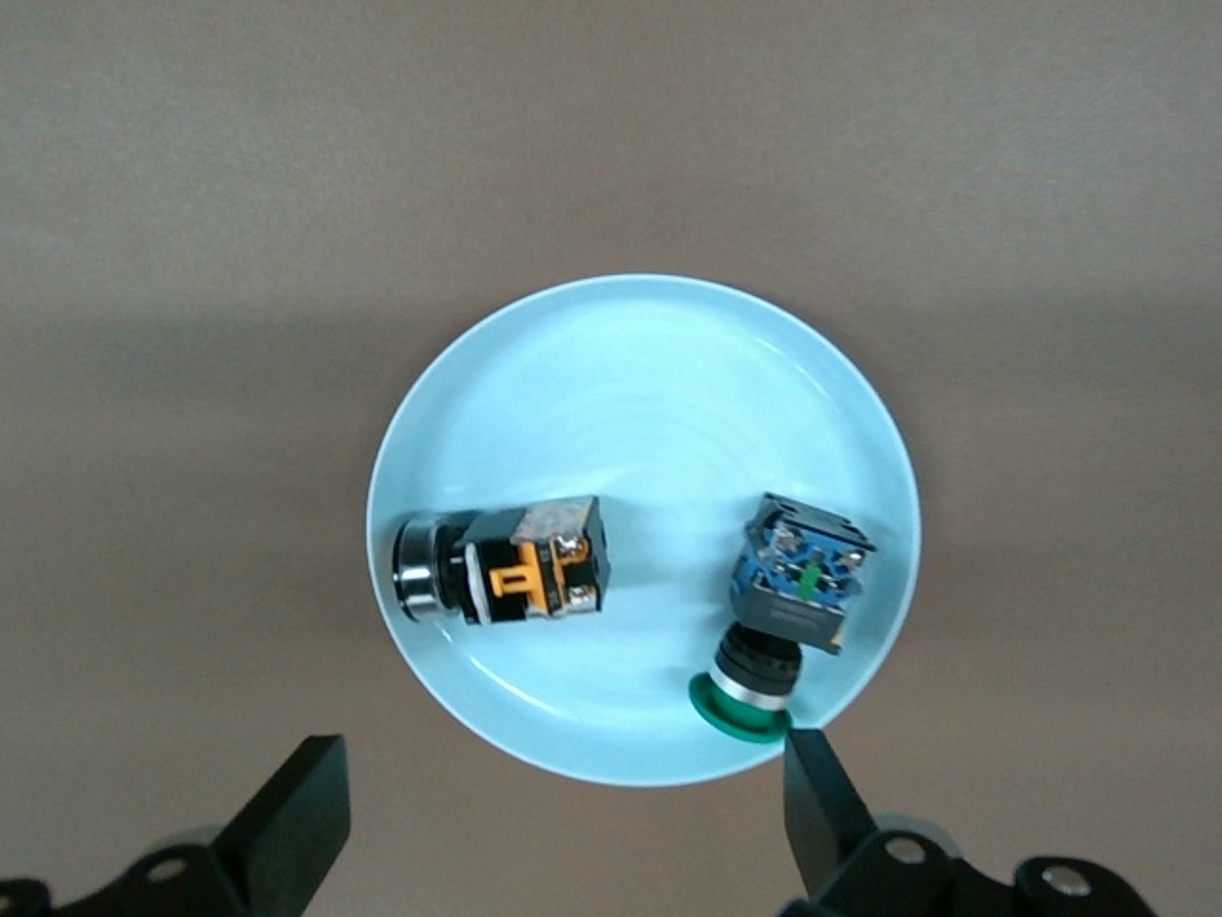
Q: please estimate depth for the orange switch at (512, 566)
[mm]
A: 235 millimeters
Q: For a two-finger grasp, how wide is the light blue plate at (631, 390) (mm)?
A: 186 millimeters
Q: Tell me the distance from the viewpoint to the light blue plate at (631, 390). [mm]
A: 251 millimeters
